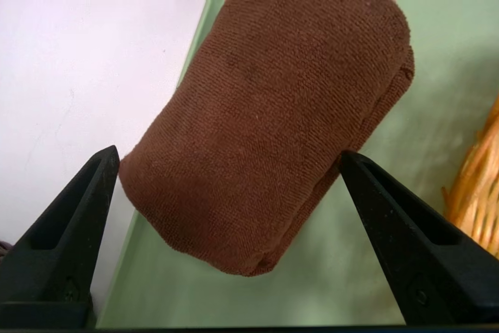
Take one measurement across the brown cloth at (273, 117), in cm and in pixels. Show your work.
Actual size: about 7.1 cm
Endpoints: (194, 58), (334, 163)
Size in the image = sqrt((334 - 194)^2 + (163 - 58)^2) = 175 px
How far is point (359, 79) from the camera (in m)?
0.11
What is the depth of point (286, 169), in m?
0.11
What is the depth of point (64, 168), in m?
0.20
